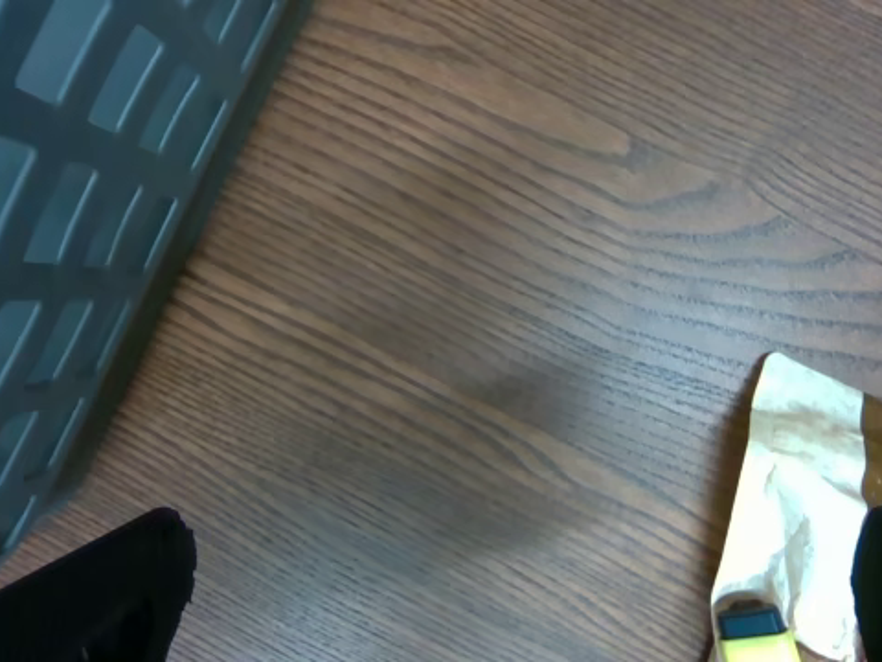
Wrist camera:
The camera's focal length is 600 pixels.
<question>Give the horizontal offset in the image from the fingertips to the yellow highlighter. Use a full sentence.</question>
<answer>Measured sideways from the fingers, the position of the yellow highlighter is 3.3 in right.</answer>
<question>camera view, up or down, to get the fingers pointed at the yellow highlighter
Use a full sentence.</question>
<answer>In image space, the end effector points at the yellow highlighter after moving down.</answer>
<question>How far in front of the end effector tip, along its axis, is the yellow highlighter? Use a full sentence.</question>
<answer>The remaining forward travel before the fingers are even with the yellow highlighter is 2.9 in.</answer>
